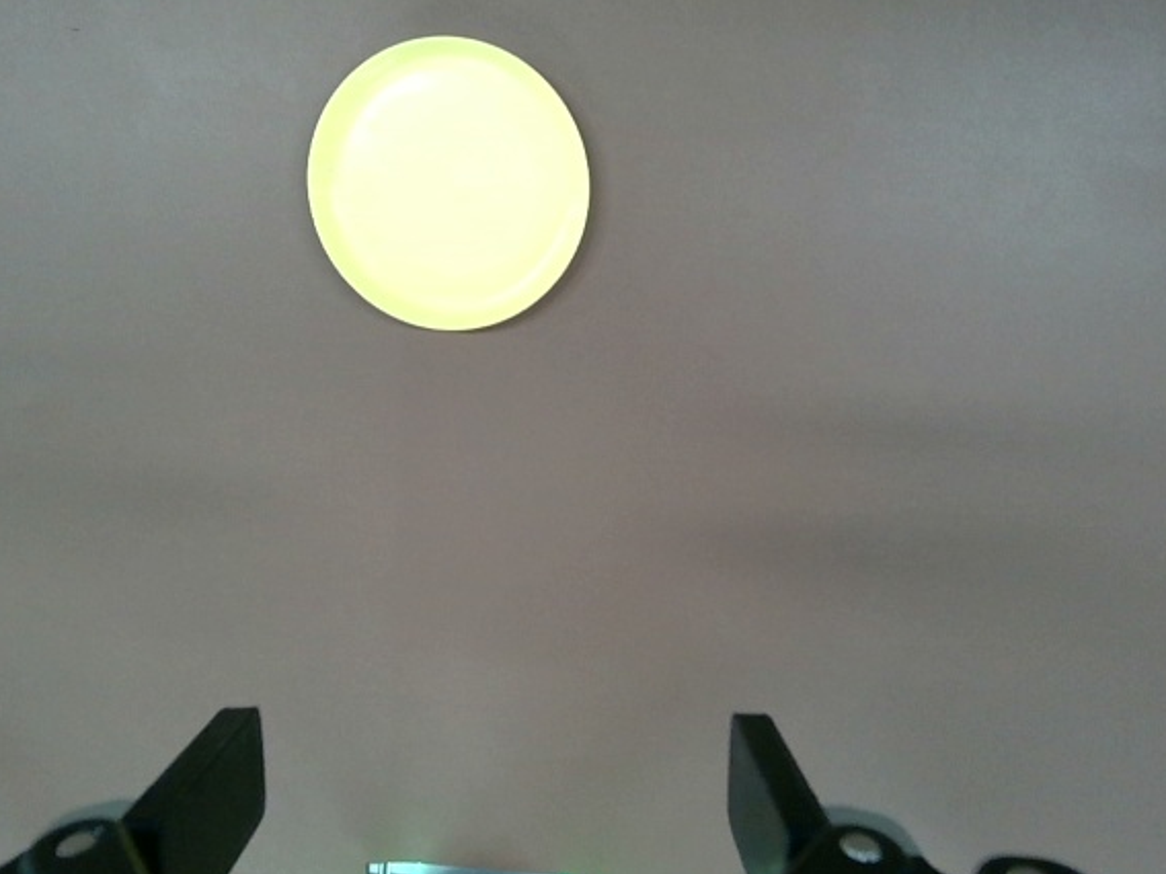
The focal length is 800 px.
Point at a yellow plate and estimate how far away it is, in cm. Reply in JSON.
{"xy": [446, 179], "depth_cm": 53.2}
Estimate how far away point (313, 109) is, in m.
0.527
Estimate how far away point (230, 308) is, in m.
0.564
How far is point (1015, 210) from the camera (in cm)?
53.5
